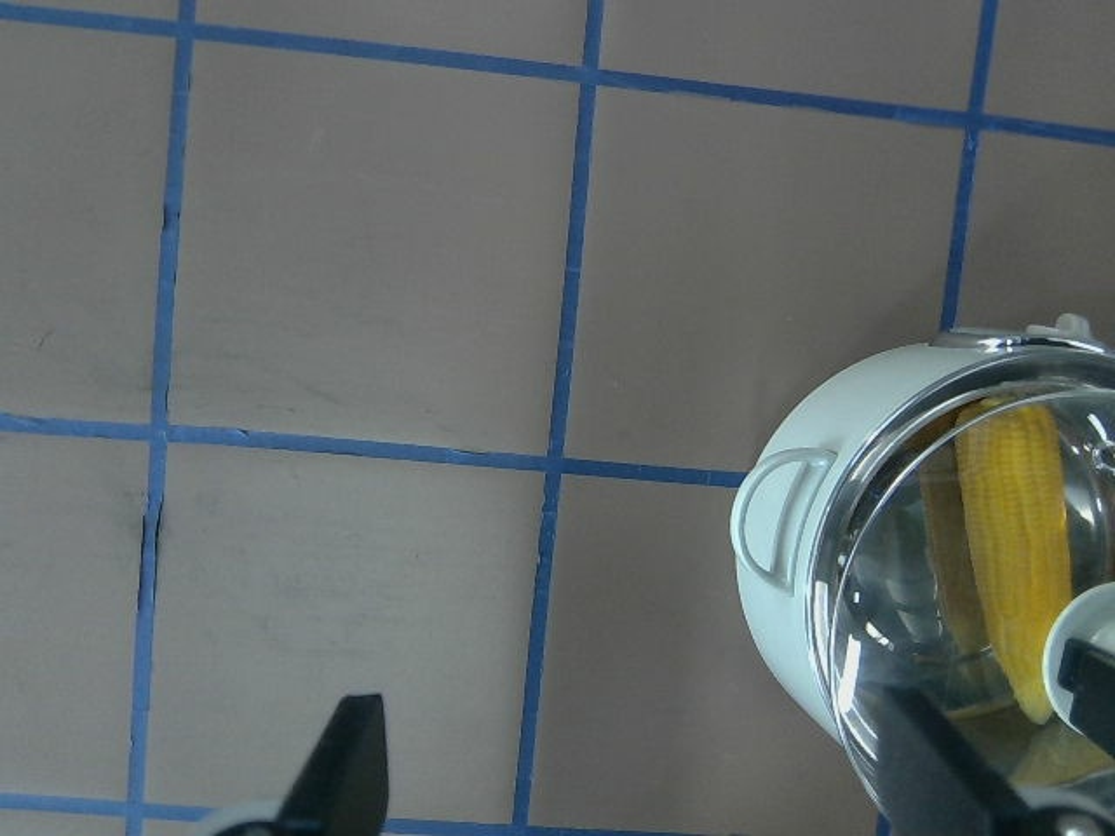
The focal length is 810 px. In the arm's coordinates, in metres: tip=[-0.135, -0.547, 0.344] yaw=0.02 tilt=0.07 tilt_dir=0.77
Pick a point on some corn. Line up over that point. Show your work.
Corn: pixel (1007, 457)
Spot straight below the gripper: (553, 482)
Error right in the picture ~ 0.237 m
Error up in the picture ~ 0.021 m
Picture right, in the arm's axes = (cos(yaw), sin(yaw)) = (cos(0.02), sin(0.02)) = (1.000, 0.020)
Picture up, in the arm's axes = (-sin(yaw), cos(yaw)) = (-0.020, 1.000)
Move = error right * picture right + error up * picture up = 0.237 * (1.000, 0.020) + 0.021 * (-0.020, 1.000) = (0.237, 0.026) m
Goal = tip + move = (-0.135, -0.547) + (0.237, 0.026) = (0.102, -0.521) m
Length of the move = sqrt(0.237**2 + 0.026**2) = 0.238 m
Already lined up (within 0.02 m)? 0.238 >= 0.02, so no
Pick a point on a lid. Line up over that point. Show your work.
Lid: pixel (985, 547)
Spot straight below the gripper: (553, 482)
Error right in the picture ~ 0.233 m
Error up in the picture ~ -0.030 m
Picture right, in the arm's axes = (cos(yaw), sin(yaw)) = (cos(0.02), sin(0.02)) = (1.000, 0.020)
Picture up, in the arm's axes = (-sin(yaw), cos(yaw)) = (-0.020, 1.000)
Move = error right * picture right + error up * picture up = 0.233 * (1.000, 0.020) + (-0.030) * (-0.020, 1.000) = (0.234, -0.025) m
Goal = tip + move = (-0.135, -0.547) + (0.234, -0.025) = (0.099, -0.572) m
Length of the move = sqrt(0.234**2 + (-0.025)**2) = 0.235 m
Already lined up (within 0.02 m)? 0.235 >= 0.02, so no
